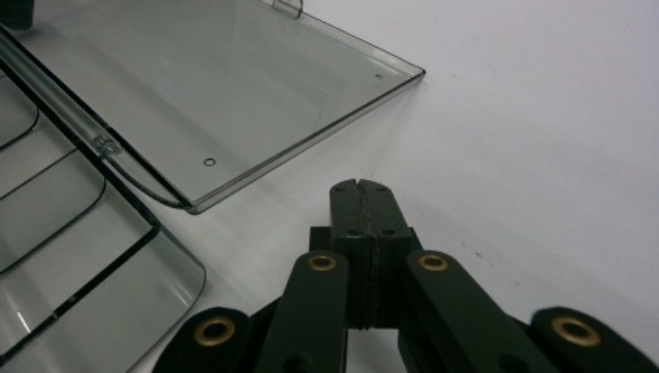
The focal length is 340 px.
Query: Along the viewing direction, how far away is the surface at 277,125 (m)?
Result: 0.148
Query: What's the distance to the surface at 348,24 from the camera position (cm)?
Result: 18.3
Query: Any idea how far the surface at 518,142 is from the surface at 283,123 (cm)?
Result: 9.8
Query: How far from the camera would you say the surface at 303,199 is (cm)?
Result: 12.8
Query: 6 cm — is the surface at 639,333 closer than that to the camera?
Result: No.
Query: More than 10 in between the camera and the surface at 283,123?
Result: No.
